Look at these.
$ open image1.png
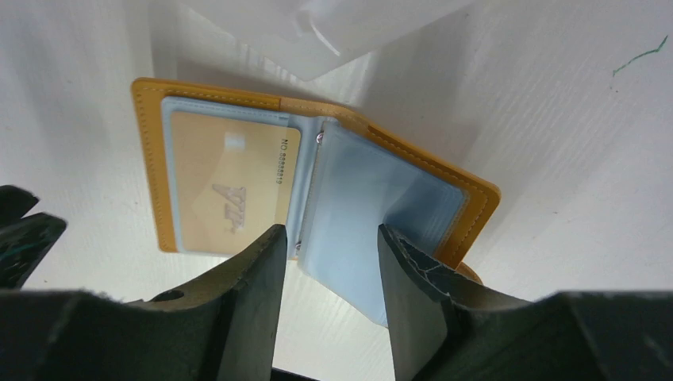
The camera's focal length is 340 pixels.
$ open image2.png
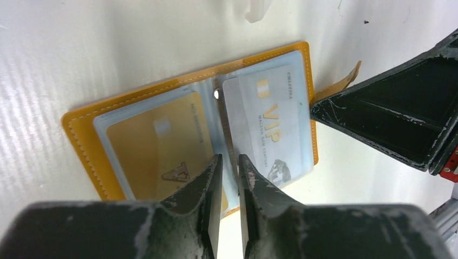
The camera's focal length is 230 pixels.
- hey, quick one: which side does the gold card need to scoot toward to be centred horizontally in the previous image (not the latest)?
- right
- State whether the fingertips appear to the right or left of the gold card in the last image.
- right
